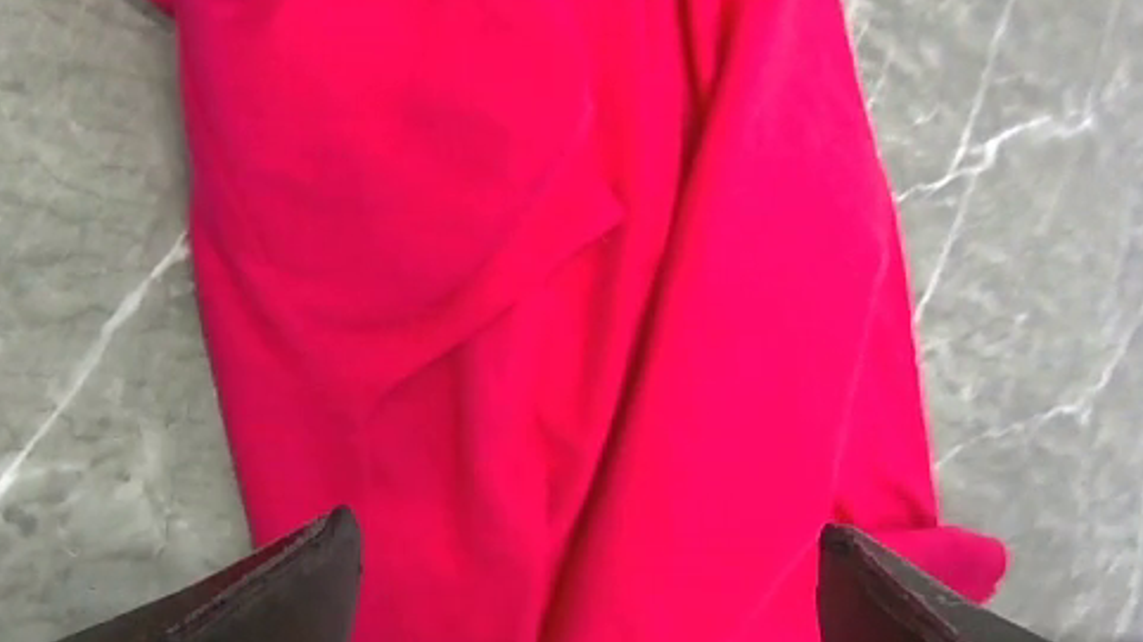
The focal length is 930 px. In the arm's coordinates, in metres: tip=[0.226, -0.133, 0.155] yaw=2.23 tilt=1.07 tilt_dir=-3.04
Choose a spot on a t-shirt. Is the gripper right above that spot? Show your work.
T-shirt: pixel (534, 212)
Spot straight below the gripper: (241, 474)
Error right in the picture ≈ 0.083 m
Error up in the picture ≈ 0.080 m
Picture right, in the arm's axes = (cos(yaw), sin(yaw)) = (cos(2.23), sin(2.23)) = (-0.612, 0.790)
Picture up, in the arm's axes = (-sin(yaw), cos(yaw)) = (-0.790, -0.612)
Move = error right × picture right + error up × picture up = 0.083 × (-0.612, 0.790) + 0.080 × (-0.790, -0.612) = (-0.114, 0.017) m
New position = tip + move = (0.226, -0.133) + (-0.114, 0.017) = (0.112, -0.116) m
Distance to move = √((-0.114)² + 0.017²) = 0.115 m
Lined up (within 0.02 m)? 0.115 ≥ 0.02, so no
